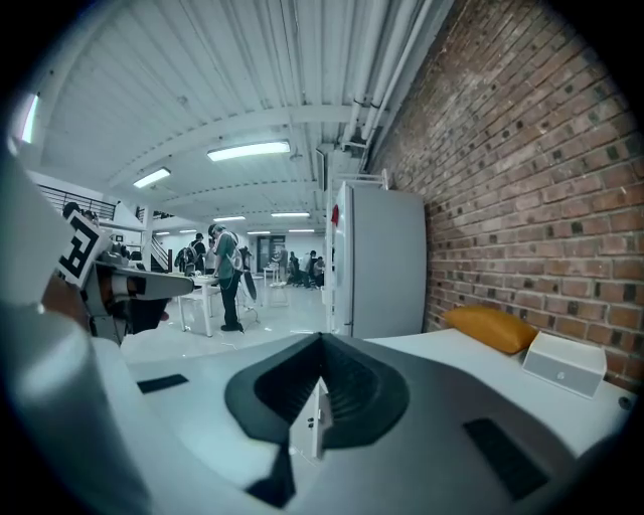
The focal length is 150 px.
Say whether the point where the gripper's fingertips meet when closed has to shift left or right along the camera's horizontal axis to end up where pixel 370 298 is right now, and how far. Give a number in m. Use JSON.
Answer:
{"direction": "right", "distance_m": 0.269}

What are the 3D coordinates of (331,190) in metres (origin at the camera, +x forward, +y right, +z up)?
(1.405, 0.058, 0.663)

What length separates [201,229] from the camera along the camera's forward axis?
3.947 metres

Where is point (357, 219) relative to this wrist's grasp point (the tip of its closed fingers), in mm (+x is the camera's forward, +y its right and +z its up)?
(744, 192, 277)

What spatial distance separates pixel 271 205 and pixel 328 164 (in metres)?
2.373

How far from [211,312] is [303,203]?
132.57 inches

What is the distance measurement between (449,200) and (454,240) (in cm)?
24.1

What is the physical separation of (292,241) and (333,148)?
8.523 ft

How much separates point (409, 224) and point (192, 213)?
577.2 cm

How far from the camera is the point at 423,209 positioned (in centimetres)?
88.7

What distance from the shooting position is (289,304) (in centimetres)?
347.0

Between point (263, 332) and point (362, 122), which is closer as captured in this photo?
point (362, 122)

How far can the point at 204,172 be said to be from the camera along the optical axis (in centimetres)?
247.3

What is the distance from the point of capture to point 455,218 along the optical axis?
69.1cm

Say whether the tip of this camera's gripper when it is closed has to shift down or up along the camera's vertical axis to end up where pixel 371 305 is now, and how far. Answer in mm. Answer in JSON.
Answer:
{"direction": "down", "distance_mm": 219}

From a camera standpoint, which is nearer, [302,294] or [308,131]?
[308,131]

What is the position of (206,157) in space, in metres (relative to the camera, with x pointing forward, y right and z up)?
(2.048, -2.158, 1.845)

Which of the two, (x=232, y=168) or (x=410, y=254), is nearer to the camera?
(x=410, y=254)

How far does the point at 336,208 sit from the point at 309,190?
275.5cm

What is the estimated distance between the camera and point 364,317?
2.781 ft

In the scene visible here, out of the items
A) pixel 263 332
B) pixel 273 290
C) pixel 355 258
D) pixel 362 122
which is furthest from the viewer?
pixel 273 290

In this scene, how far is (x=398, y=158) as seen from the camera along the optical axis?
4.143ft

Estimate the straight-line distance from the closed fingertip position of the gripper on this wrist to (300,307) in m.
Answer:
3.339

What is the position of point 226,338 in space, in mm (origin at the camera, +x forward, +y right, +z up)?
(1692, -1317, -1065)

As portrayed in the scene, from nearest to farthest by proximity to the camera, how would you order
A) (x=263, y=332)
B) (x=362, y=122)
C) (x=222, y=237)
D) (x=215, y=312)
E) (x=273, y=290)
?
(x=362, y=122), (x=222, y=237), (x=263, y=332), (x=215, y=312), (x=273, y=290)

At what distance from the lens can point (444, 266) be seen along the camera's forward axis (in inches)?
31.22

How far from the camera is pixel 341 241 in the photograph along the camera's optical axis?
3.144 ft
